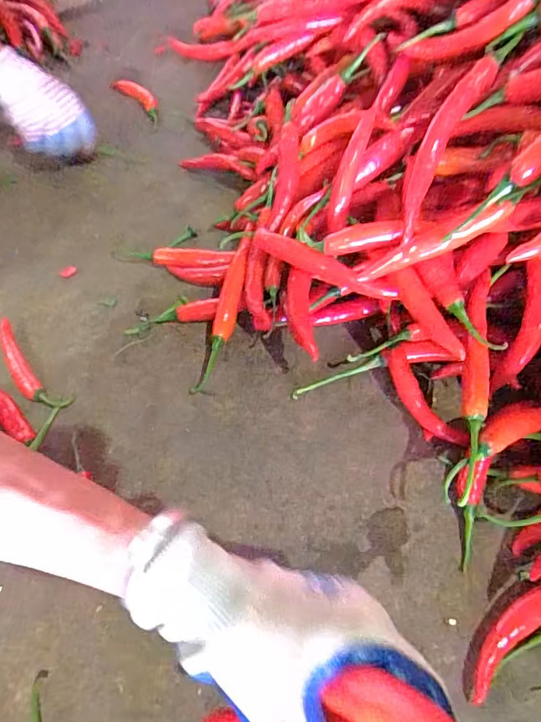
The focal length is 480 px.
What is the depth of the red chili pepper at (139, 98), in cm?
69.5
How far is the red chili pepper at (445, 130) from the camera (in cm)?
36.3
